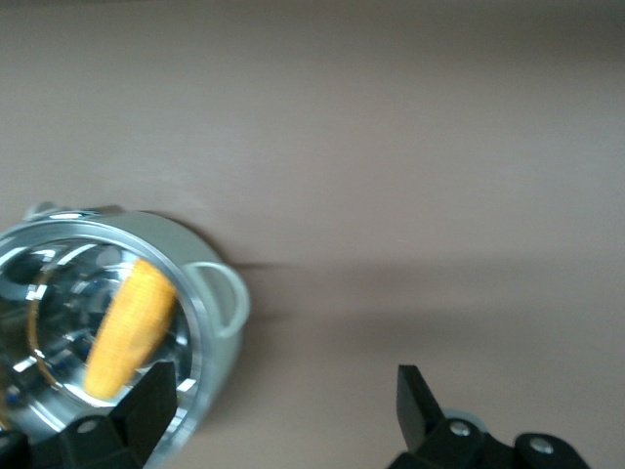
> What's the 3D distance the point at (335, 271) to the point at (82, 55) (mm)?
386
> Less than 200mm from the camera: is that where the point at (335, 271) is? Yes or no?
no
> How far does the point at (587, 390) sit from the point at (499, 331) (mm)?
135
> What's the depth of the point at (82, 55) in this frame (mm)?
432
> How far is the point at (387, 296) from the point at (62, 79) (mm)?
456
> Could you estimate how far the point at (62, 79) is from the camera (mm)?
434
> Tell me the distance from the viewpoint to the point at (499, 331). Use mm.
457
